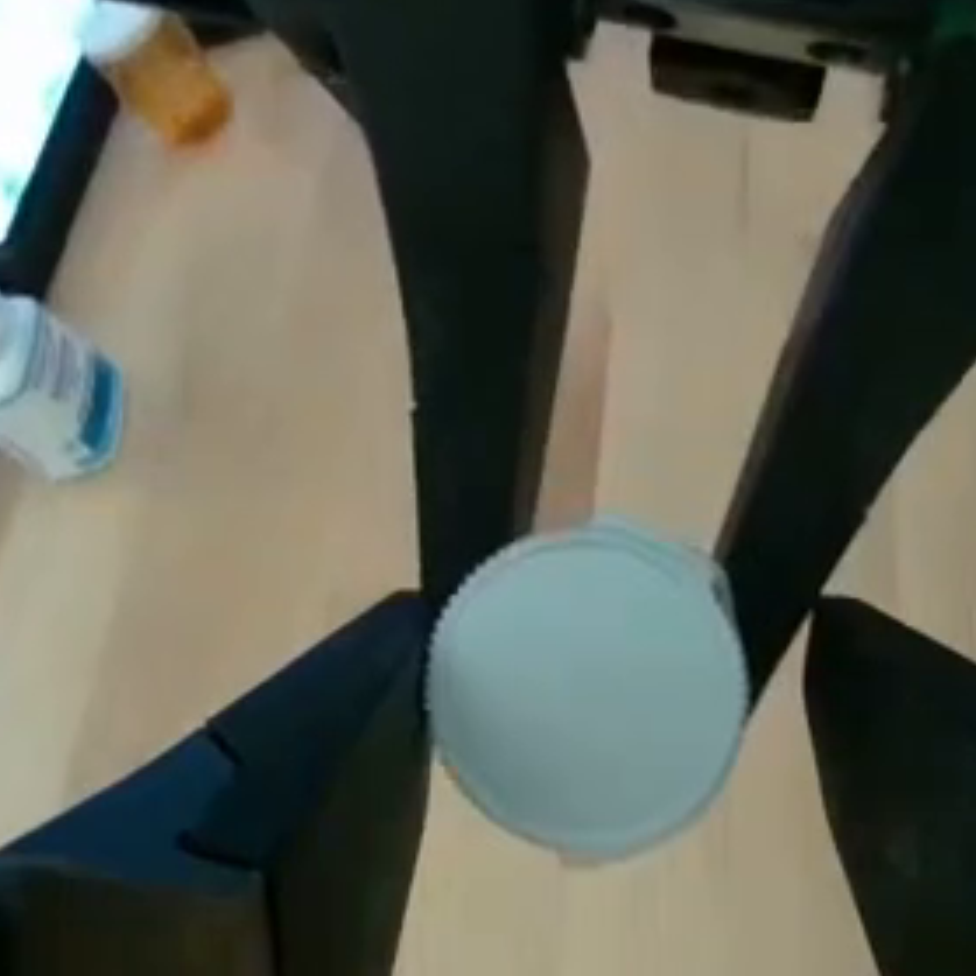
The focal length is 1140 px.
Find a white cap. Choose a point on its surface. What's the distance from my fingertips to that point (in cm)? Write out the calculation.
Where the fingertips would meet: pixel (629, 653), depth: about 11.0 cm
White cap: pixel (585, 690), depth: about 9.4 cm
Forward = object depth - fingertip depth = 9.4 - 11.0 = -1.6 cm
Right of the fingertips: about -0.5 cm
Down from the fingertips: about 0.0 cm
Distance = sqrt(forward^2 + right^2 + down^2) = sqrt((-1.6)^2 + (-0.5)^2 + 0.0^2) = 1.7 cm
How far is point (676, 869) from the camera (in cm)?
30.4
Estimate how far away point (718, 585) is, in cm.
9.6
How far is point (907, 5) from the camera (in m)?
0.115
